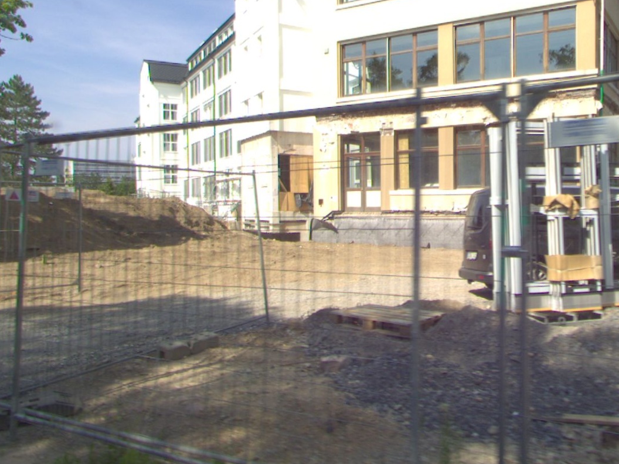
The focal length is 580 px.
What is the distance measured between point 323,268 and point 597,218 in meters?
8.48

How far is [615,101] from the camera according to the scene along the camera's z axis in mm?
22617

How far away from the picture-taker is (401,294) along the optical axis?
10307 millimetres

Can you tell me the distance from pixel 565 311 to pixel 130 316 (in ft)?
20.2

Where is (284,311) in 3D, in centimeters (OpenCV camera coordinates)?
(-35, 115, 887)

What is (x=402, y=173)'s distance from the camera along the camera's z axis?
25.6 metres

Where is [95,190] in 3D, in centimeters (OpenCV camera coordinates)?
(-1220, -236, 3615)

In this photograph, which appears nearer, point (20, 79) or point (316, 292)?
point (316, 292)

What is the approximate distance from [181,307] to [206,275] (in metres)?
3.82

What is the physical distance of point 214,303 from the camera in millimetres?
9880

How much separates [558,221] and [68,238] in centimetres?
1769

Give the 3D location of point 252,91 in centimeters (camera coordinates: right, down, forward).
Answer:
(-394, -972, 4214)

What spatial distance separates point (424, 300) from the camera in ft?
30.8

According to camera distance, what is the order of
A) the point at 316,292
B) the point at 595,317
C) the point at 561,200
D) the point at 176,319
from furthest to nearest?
1. the point at 316,292
2. the point at 176,319
3. the point at 595,317
4. the point at 561,200

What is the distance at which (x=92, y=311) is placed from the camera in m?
9.66

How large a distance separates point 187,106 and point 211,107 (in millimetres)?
10635

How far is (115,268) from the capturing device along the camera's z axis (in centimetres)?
1441

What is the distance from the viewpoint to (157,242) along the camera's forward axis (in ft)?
70.2

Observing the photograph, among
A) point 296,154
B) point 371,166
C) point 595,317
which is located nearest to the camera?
point 595,317

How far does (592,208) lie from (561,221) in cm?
47

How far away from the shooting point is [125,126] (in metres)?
3.68

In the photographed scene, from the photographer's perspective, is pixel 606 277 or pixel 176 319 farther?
pixel 176 319

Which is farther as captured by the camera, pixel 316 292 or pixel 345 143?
pixel 345 143
